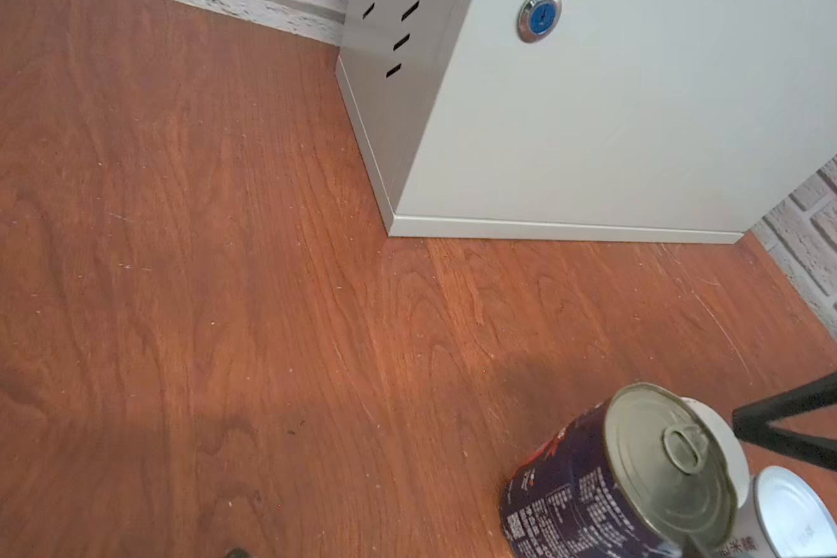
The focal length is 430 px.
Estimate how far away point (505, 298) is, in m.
0.37
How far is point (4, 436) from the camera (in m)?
0.19
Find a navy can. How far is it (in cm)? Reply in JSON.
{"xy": [625, 485], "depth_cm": 18.4}
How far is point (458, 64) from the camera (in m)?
0.25
